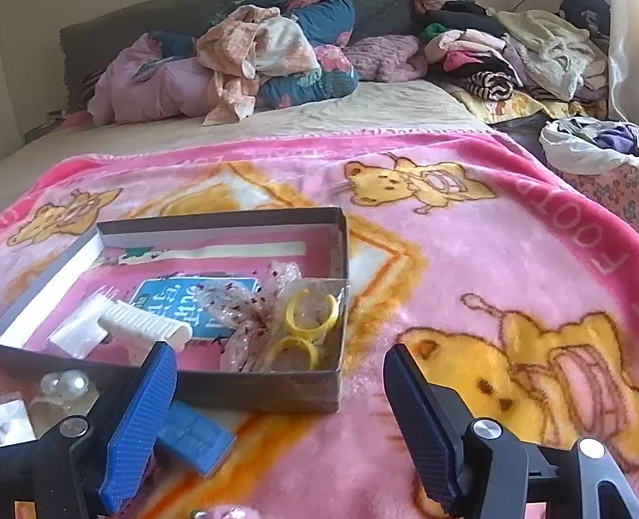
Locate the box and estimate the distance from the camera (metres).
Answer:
(258, 388), 0.221 metres

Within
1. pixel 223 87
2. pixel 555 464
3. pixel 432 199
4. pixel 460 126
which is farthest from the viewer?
pixel 223 87

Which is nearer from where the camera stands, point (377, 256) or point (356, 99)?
point (377, 256)

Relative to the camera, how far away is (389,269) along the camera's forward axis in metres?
0.362

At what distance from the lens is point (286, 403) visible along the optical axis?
22.8cm

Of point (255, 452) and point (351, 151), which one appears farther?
point (351, 151)

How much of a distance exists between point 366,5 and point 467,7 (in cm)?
52.3

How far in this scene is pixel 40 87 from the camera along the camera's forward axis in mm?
2068

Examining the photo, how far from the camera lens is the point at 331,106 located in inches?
44.40

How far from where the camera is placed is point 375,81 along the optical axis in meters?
1.532

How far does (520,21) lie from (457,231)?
169.0 centimetres

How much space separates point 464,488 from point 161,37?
7.172 feet

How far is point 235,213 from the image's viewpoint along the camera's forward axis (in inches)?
16.39

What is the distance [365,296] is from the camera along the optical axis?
1.090 ft

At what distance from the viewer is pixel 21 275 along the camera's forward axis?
0.399 meters

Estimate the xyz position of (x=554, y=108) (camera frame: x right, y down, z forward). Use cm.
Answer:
(99.8, -61.5, 132.2)

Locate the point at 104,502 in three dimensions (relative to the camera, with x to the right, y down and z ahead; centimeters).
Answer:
(-4.2, 5.0, 5.8)

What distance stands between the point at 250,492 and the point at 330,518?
0.048 metres
